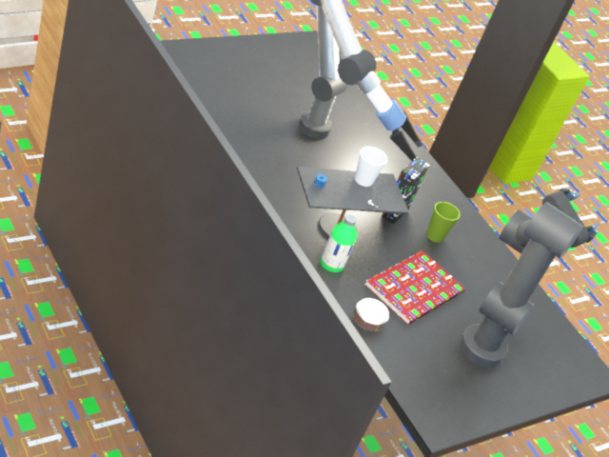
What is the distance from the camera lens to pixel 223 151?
2.421 meters

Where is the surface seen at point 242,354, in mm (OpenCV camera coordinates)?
(-144, 291, 2490)

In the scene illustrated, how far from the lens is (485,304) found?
2.584 metres

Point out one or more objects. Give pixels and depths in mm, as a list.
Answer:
- box [408, 185]: 2888 mm
- cup [442, 221]: 2914 mm

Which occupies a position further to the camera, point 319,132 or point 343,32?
point 319,132

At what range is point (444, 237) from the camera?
9.749ft

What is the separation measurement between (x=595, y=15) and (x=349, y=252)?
375.7 cm

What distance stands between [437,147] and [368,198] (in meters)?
1.729

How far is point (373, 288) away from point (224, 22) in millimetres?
2400

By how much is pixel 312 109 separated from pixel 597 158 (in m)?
2.172

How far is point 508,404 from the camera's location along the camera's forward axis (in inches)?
102.33

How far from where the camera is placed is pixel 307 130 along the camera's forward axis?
315.1cm

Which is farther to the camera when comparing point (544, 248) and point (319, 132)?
point (319, 132)

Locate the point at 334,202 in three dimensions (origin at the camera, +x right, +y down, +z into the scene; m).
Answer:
(0.076, -0.067, 2.749)

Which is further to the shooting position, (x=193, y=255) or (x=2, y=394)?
(x=2, y=394)

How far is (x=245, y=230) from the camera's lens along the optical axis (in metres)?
2.390

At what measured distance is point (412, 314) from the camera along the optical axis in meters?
2.712

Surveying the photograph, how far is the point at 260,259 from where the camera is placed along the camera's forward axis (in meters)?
2.352
